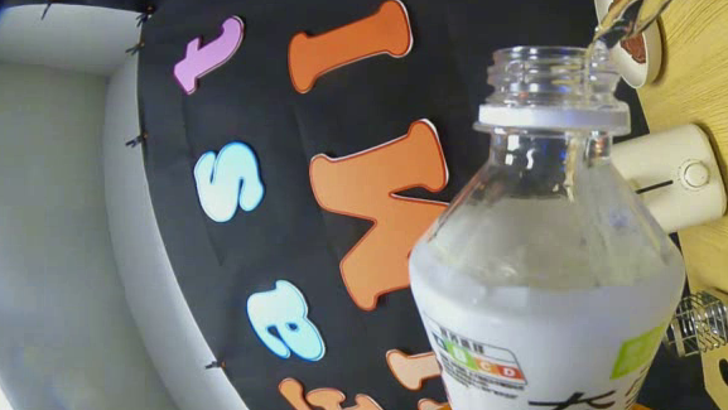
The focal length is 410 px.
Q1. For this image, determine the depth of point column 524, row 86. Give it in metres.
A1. 0.074m

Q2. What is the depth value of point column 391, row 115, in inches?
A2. 30.2in

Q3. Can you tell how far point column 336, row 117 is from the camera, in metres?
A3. 0.827m

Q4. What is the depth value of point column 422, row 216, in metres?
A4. 0.756m

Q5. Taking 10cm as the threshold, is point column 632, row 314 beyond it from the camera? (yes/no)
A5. no

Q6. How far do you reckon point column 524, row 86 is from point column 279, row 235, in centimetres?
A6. 89.4cm

